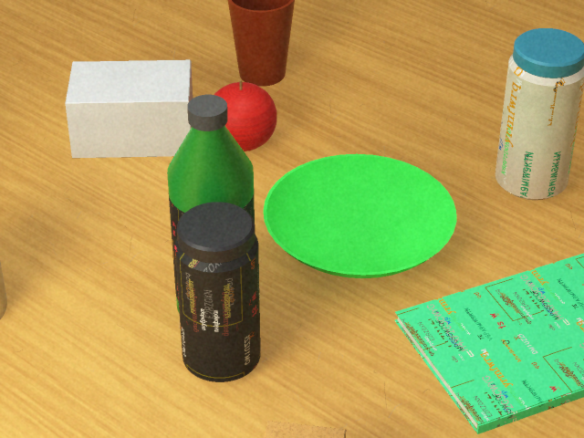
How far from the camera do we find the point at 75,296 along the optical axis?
112.9cm

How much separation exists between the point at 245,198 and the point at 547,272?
0.285m

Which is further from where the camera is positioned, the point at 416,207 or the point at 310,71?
the point at 310,71

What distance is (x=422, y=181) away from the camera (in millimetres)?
1210

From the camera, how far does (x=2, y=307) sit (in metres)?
1.105

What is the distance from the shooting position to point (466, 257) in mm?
1169

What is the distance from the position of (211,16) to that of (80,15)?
0.481 ft

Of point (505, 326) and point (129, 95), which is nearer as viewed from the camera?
point (505, 326)

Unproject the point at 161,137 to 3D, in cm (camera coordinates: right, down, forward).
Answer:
(-12.5, -7.8, 126.9)

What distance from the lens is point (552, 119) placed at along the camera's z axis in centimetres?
116.8

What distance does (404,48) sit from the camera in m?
1.438

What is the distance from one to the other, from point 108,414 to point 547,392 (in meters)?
0.339

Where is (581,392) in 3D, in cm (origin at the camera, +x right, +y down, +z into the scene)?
(22.5, 13.5, 103.4)

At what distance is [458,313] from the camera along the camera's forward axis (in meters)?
1.098

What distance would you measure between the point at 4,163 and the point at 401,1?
50.8 cm

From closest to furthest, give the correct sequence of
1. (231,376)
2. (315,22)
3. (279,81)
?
(231,376) < (279,81) < (315,22)

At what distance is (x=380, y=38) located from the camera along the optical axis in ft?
4.772
